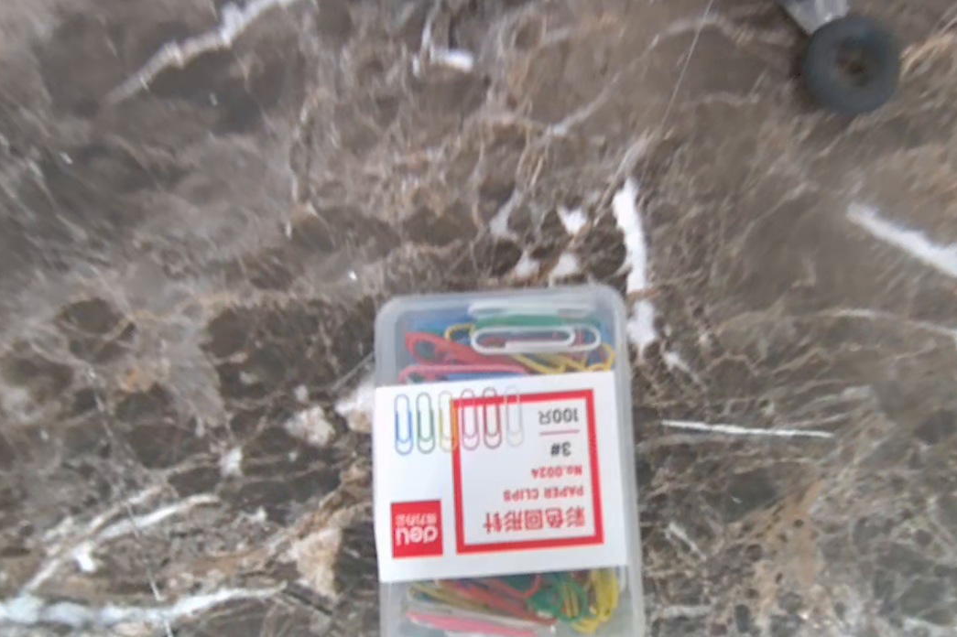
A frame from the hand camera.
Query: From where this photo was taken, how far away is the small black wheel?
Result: In this image, the depth of the small black wheel is roughly 148 millimeters.
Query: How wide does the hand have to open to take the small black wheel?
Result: In reality, the small black wheel is 23 millimeters wide.
